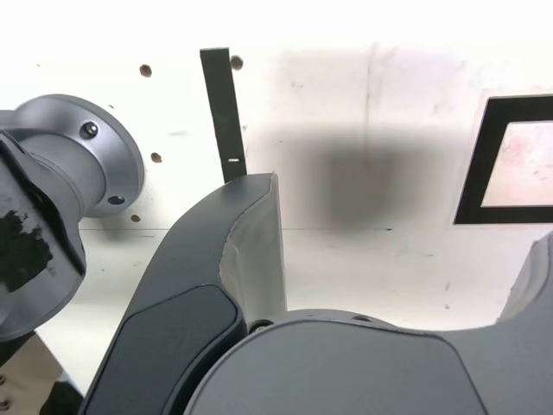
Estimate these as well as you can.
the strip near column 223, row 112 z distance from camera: 244 mm.
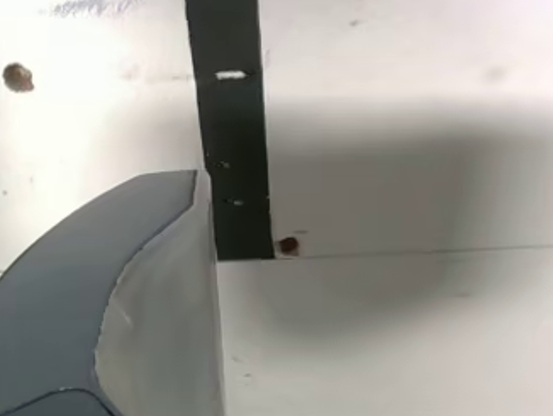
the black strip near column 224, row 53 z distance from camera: 191 mm.
